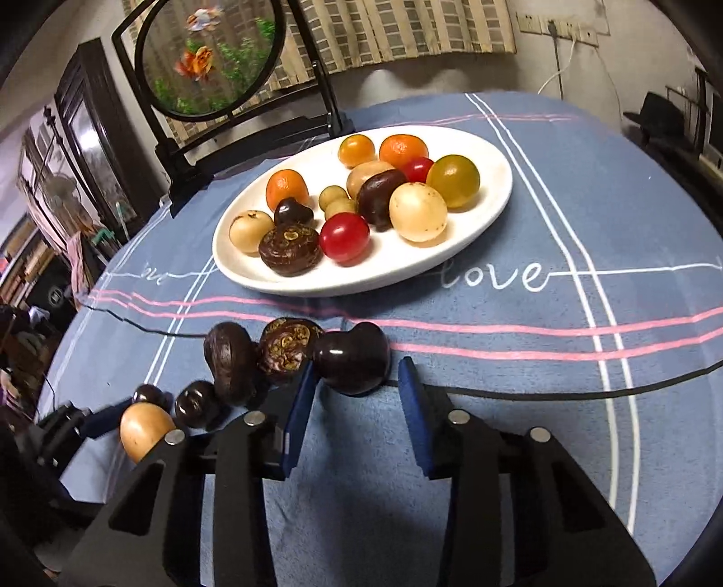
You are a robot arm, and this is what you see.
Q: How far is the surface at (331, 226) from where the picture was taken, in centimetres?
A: It's about 17.1 cm away.
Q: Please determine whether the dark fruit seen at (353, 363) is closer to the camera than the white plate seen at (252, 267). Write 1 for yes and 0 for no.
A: 1
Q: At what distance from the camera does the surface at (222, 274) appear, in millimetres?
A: It's roughly 232 mm from the lens.
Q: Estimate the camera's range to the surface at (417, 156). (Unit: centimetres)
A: I'd estimate 21.6 cm.
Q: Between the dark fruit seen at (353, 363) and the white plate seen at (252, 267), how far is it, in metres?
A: I'd say 0.122 m.
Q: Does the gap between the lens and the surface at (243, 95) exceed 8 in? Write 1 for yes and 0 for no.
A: 1
